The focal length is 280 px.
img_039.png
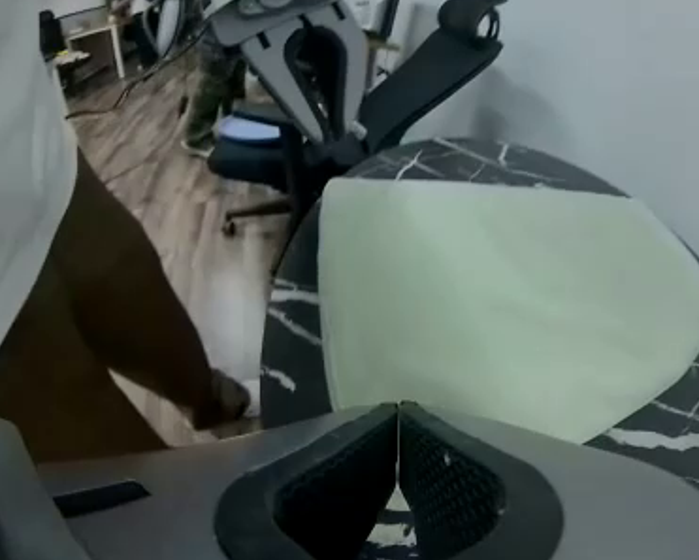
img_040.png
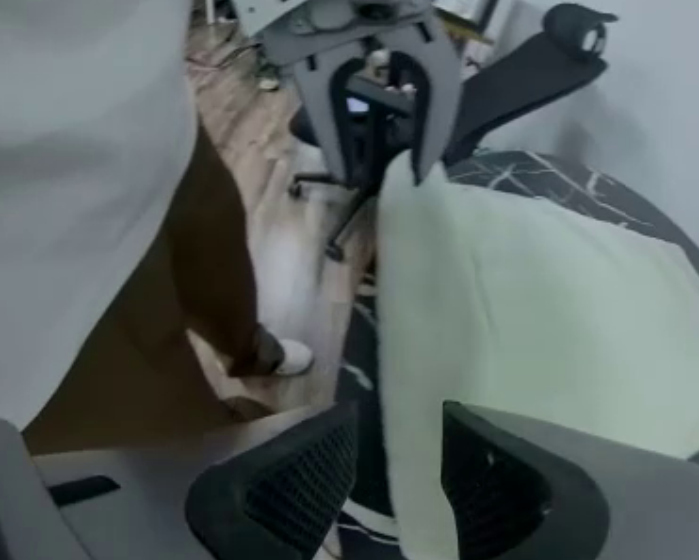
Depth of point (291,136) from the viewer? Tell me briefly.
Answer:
Maybe 145.4 cm.
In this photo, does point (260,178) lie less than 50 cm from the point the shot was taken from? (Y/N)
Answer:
N.
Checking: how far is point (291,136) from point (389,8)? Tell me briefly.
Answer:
About 152.3 cm, straight-line.
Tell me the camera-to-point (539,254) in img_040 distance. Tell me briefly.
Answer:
The depth is 23.7 cm.
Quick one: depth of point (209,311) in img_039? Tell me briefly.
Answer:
It's 95.7 cm away.
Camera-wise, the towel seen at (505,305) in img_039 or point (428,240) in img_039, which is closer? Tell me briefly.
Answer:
It looks like the towel seen at (505,305) in img_039 is nearer.
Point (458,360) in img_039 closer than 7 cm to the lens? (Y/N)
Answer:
N.
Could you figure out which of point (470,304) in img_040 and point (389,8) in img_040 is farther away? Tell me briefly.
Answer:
Point (470,304) in img_040 is farther.
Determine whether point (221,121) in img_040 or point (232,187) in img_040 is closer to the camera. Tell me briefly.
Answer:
It's point (232,187) in img_040.
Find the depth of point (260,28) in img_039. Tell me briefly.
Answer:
16.1 cm or so.
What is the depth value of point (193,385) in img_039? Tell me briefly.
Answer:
Its depth is about 53.1 cm.
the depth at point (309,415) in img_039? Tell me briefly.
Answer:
It's 16.0 cm away.
